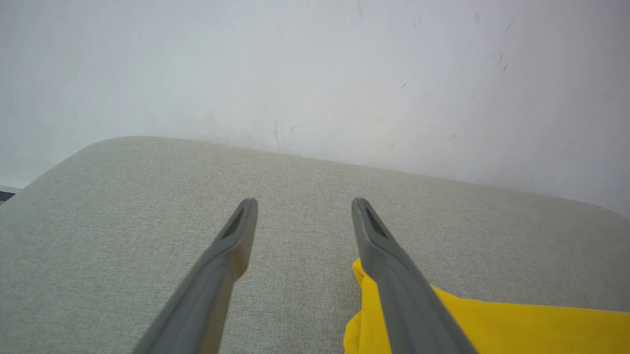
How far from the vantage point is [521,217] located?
0.333 metres

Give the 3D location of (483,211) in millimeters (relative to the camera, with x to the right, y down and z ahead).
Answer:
(235, 58, 334)

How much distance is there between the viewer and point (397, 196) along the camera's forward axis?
1.120 ft

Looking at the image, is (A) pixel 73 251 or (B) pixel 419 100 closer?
(A) pixel 73 251

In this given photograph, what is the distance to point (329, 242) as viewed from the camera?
0.253 metres

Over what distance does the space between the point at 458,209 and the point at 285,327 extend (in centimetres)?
27.2

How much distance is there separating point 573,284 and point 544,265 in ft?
0.098

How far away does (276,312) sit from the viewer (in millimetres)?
188

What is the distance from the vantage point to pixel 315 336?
179mm

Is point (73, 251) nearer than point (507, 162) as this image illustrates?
Yes

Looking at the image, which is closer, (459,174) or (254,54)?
(254,54)

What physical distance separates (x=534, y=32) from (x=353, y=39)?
1.061ft

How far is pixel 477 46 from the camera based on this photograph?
42.9 cm

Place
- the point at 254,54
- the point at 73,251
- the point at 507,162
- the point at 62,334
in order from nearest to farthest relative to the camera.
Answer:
1. the point at 62,334
2. the point at 73,251
3. the point at 254,54
4. the point at 507,162

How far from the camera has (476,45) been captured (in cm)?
42.8

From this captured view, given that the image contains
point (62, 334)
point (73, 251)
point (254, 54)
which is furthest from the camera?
point (254, 54)

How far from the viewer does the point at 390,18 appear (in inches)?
16.10

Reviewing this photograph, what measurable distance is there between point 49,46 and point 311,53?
505mm

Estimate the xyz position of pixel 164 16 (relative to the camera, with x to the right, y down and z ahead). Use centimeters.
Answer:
(-26.0, -26.7, 41.3)

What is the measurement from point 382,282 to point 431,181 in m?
0.358

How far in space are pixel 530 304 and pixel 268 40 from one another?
19.87 inches

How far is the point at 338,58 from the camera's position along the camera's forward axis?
44.7 centimetres

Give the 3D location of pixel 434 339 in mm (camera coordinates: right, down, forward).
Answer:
(26, 36, 50)
